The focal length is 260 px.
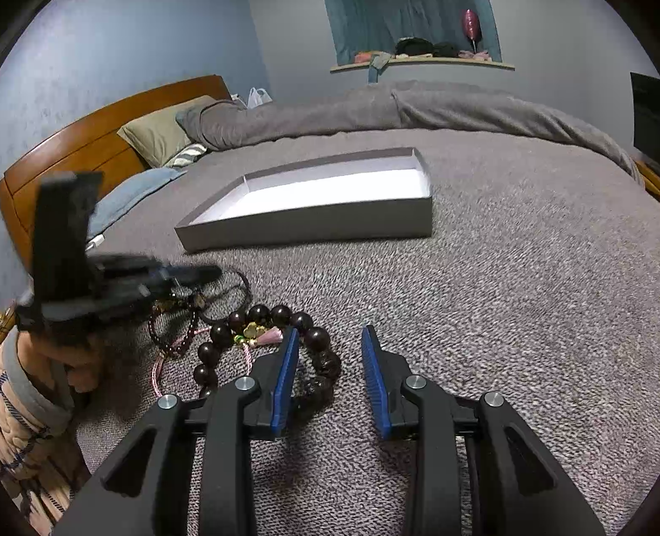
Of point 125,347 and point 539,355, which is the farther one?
point 125,347

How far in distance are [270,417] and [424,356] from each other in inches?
3.50

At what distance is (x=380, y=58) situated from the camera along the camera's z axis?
1.631 meters

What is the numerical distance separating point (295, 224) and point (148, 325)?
16.5cm

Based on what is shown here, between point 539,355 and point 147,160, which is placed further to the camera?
point 147,160

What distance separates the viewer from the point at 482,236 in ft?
0.636

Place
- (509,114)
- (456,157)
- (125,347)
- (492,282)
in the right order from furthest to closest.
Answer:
(509,114) > (456,157) > (125,347) > (492,282)

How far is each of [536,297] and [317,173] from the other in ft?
1.139

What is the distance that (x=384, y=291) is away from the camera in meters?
0.168

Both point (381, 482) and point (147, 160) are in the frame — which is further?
point (147, 160)

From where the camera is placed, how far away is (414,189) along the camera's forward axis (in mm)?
293

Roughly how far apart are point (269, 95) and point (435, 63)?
158.7 centimetres

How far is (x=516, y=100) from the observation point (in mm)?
476

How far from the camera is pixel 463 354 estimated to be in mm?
119

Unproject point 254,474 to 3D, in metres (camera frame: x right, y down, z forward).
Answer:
(-0.039, 0.107, 0.099)

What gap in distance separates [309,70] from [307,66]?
0.040 m

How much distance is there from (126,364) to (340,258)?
21.1 cm

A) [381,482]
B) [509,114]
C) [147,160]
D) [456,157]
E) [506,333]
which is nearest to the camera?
[381,482]

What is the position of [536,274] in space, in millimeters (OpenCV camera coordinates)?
(149, 4, 143)

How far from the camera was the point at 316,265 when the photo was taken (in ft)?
0.686

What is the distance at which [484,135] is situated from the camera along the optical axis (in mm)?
499

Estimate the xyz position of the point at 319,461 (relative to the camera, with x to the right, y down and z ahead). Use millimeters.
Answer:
(-5, 94, 101)

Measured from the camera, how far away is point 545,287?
13.2 centimetres
